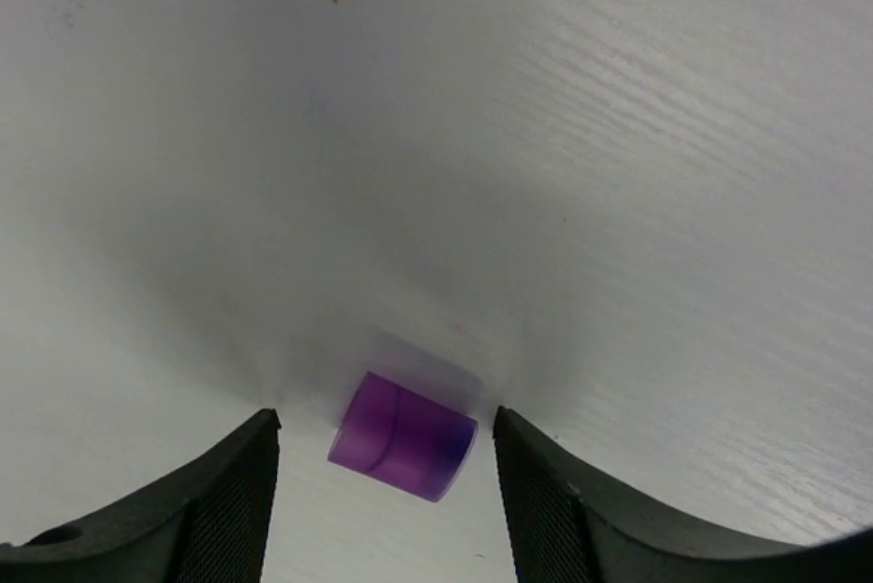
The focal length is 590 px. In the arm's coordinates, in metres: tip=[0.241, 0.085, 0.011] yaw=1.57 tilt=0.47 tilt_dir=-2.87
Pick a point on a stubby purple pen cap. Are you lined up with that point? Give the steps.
Stubby purple pen cap: pixel (404, 440)
Going straight down, the gripper lands at: (385, 423)
Offset right in the picture ≈ 0.006 m
Offset up in the picture ≈ -0.001 m
Picture right, in the arm's axes = (cos(yaw), sin(yaw)) = (cos(1.57), sin(1.57)) = (0.001, 1.000)
Picture up, in the arm's axes = (-sin(yaw), cos(yaw)) = (-1.000, 0.001)
Move = offset right · picture right + offset up · picture up = 0.006 · (0.001, 1.000) + (-0.001) · (-1.000, 0.001) = (0.001, 0.006) m
New position = tip + move = (0.241, 0.085) + (0.001, 0.006) = (0.242, 0.091) m
Length of the move = √(0.001² + 0.006²) = 0.006 m
Lined up (within 0.02 m)? 0.006 < 0.02, so yes
